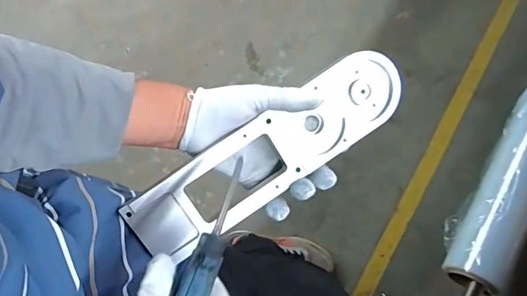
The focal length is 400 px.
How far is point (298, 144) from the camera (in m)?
0.40
